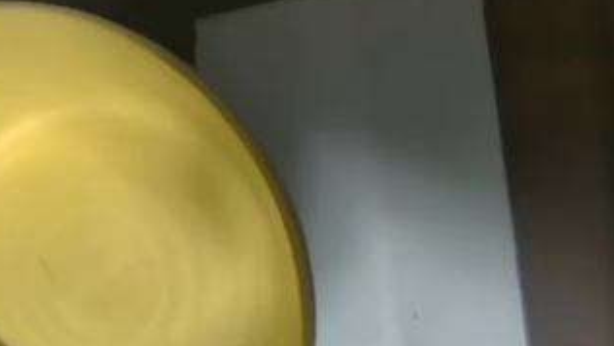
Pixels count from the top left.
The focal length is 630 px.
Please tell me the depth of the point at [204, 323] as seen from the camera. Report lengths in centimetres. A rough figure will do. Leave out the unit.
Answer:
15
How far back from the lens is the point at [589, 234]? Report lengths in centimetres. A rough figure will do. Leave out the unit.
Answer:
16
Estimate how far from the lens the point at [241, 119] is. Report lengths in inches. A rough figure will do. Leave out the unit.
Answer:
7
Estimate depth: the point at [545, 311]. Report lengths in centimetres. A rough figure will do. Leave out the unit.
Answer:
16
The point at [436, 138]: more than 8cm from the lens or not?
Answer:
Yes.
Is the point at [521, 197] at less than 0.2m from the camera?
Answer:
Yes.
